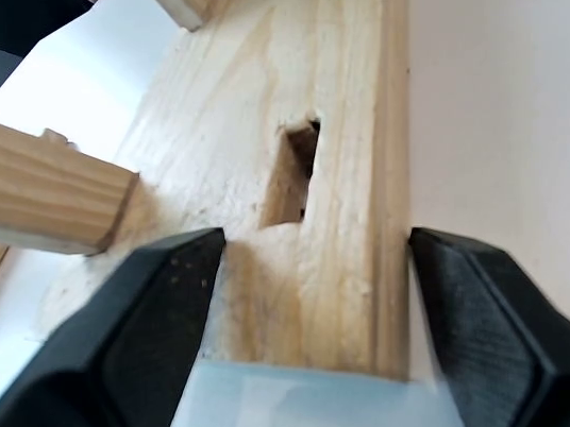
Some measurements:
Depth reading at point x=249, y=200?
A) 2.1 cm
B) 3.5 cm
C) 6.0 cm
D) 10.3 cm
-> D) 10.3 cm
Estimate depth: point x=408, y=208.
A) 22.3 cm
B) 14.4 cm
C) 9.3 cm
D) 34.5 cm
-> C) 9.3 cm
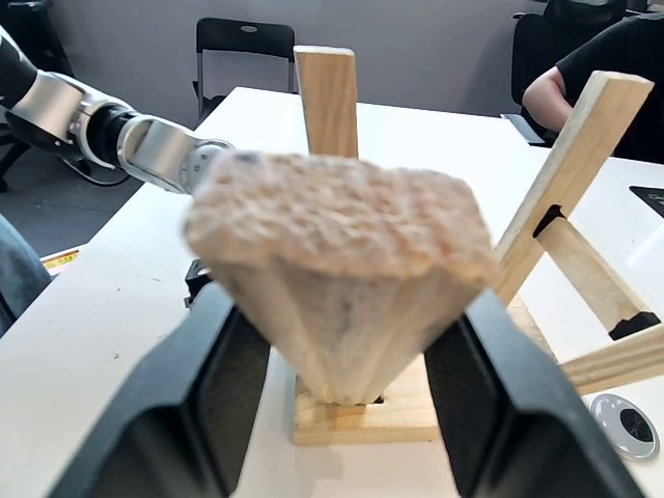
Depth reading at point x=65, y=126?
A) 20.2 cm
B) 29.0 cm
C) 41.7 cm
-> B) 29.0 cm
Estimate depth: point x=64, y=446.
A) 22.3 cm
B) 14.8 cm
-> A) 22.3 cm
